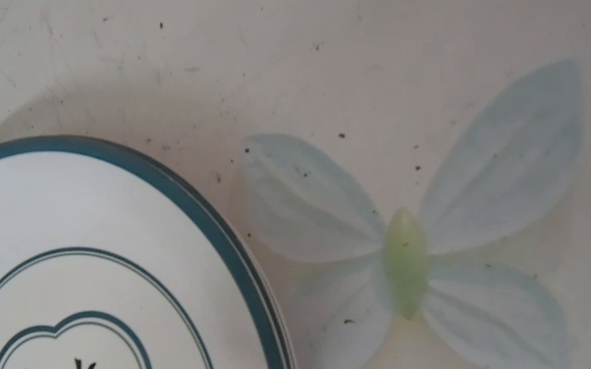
- How far from the camera would you say point (452, 169) is? Use a full sentence.
- From where the picture was taken, point (452, 169) is about 14.7 centimetres away.
- How far from the camera would you say point (138, 367) is? Use a full sentence.
- From where the picture was taken, point (138, 367) is about 13.3 centimetres away.
- How far from the camera would you say point (262, 165) is? Use a full sentence.
- From where the picture was taken, point (262, 165) is about 15.9 centimetres away.
